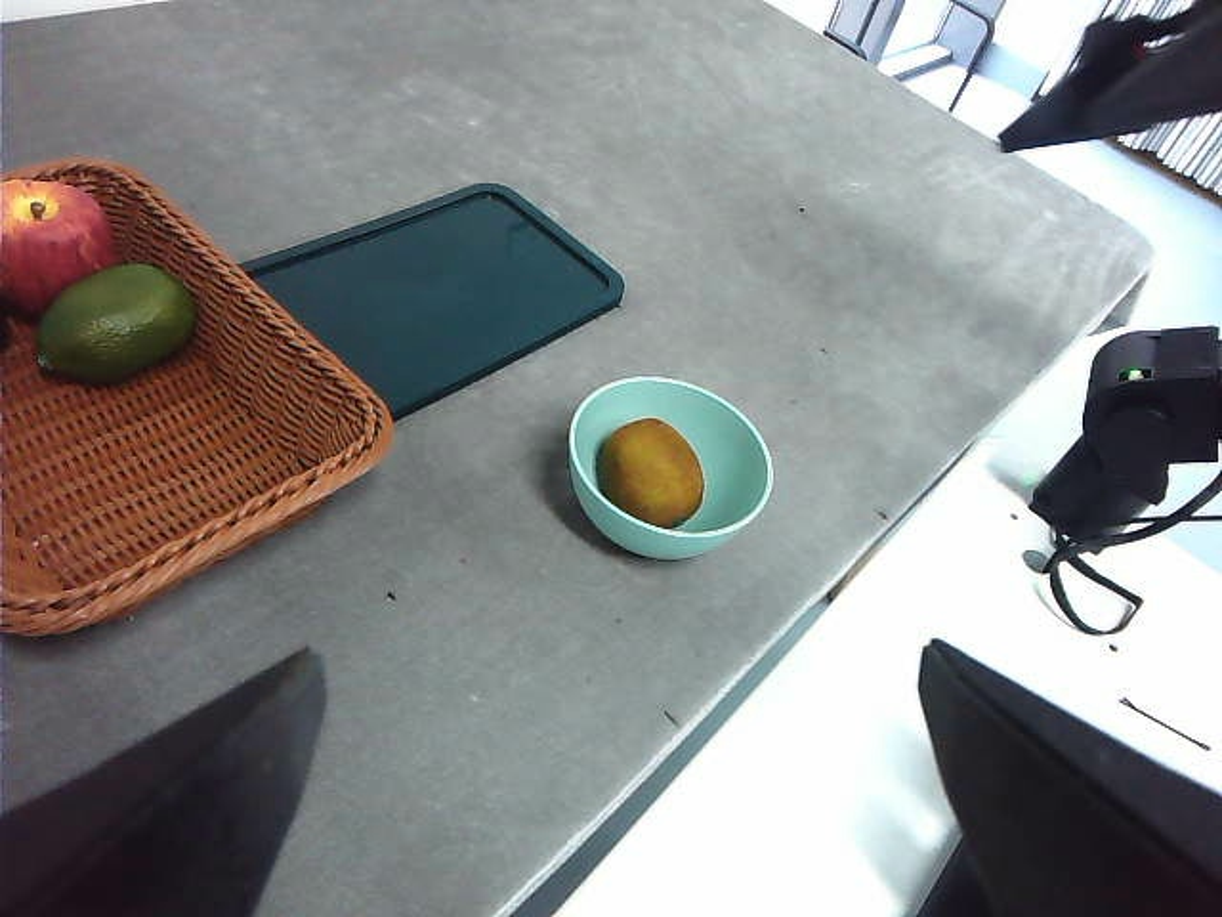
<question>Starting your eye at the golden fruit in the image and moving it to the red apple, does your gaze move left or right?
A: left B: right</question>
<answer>A</answer>
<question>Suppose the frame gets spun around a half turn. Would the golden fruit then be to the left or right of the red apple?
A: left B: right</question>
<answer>A</answer>
